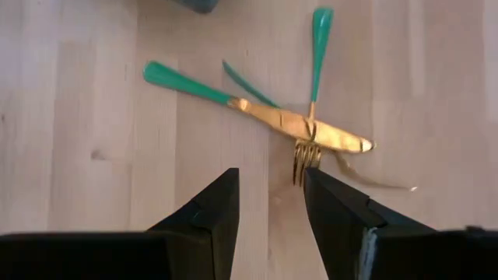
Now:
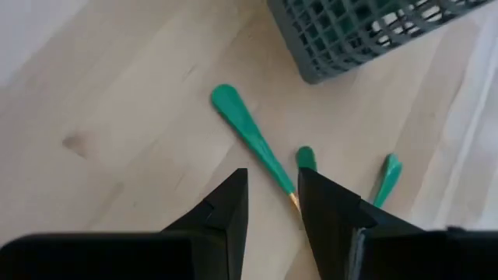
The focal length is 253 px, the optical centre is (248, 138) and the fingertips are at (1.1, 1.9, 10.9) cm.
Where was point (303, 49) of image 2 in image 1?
out of view
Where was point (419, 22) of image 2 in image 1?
out of view
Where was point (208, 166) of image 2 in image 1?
[172, 122]
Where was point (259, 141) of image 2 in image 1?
[195, 86]
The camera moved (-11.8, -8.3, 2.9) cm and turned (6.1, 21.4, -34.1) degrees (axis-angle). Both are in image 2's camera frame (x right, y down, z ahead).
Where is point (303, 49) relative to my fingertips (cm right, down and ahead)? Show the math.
In image 1: out of view, so can't triangulate
Estimated depth ≈ 21.0 cm
Right of the camera = (x − centre x) × depth / focal length = (303 − 248) × 21.0 / 253 = 4.6 cm
Down from the camera = (y − centre y) × depth / focal length = (49 − 138) × 21.0 / 253 = -7.4 cm
Offset = (right, down, depth) − fingertips = (4.6, -7.4, 21.0) − (1.1, 1.9, 10.9) = (3.5, -9.3, 10.1) cm
Would closing now pinch that exact spot? no
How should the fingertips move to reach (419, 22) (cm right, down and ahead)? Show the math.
In image 1: out of view, so can't triangulate
Estimated depth ≈ 13.0 cm
Right of the camera ≈ 8.9 cm
Down from the camera ≈ -6.1 cm
Offset = (right, down, depth) − fingertips = (8.9, -6.1, 13.0) − (1.1, 1.9, 10.9) = (7.8, -8.0, 2.1) cm
Would closing now pinch that exact spot? no
